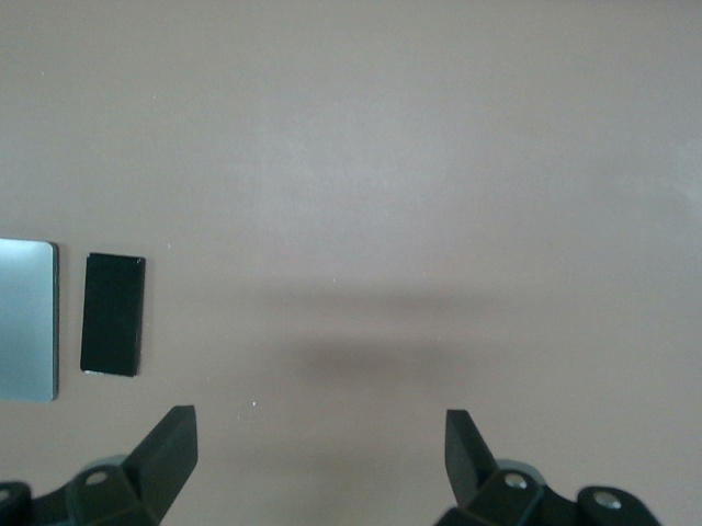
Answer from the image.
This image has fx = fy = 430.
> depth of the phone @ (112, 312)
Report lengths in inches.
21.5 inches
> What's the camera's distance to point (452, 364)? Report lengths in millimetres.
556 millimetres
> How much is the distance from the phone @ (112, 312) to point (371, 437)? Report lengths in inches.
14.8 inches
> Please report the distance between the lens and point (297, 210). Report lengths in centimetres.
53.8 centimetres
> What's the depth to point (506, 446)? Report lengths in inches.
22.3 inches
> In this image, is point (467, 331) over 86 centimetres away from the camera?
No
